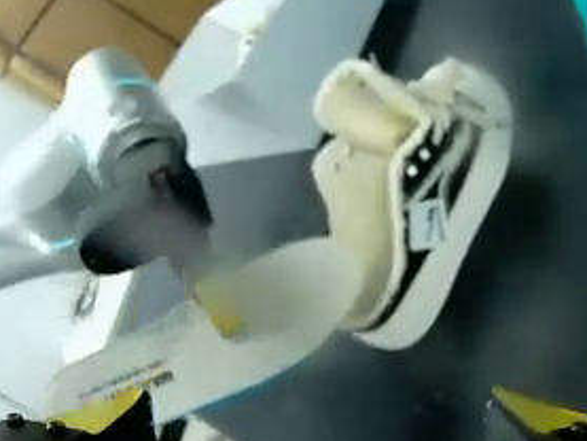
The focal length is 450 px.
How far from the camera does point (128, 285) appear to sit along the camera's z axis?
122.3 centimetres

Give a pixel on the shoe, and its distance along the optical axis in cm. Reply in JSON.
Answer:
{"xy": [418, 193], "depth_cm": 29.9}

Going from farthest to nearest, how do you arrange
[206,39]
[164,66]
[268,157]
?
[164,66]
[206,39]
[268,157]

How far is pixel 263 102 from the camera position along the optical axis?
0.511 m

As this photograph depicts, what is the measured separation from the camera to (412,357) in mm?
322

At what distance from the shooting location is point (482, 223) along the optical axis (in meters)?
0.332

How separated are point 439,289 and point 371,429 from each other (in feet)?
0.394

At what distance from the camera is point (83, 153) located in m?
0.375

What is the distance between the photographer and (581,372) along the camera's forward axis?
223 mm

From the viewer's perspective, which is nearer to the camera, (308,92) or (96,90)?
(96,90)

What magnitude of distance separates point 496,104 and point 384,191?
0.122 m

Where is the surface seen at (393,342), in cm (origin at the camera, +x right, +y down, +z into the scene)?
(7.4, 9.1, 32.3)

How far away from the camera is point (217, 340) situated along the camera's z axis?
0.282 m

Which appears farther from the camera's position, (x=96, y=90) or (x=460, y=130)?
(x=96, y=90)

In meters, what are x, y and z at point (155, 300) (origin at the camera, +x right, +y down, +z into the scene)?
(-0.226, 0.127, 0.704)

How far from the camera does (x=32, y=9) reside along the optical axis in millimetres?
1239

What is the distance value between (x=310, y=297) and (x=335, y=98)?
15.2 centimetres

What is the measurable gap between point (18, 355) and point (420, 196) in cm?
159.9
